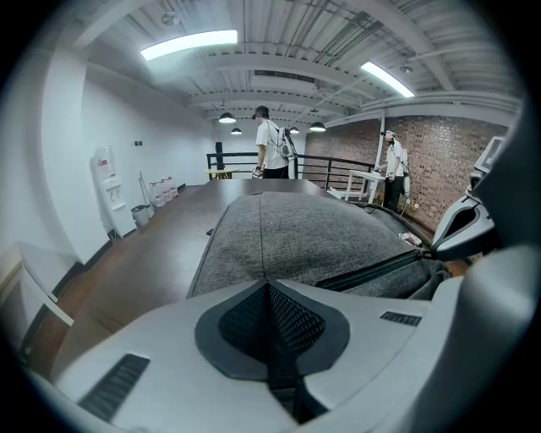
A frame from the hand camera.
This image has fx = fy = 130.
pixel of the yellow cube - Not in this picture.
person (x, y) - [269, 149]
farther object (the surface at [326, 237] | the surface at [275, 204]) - The surface at [275, 204].
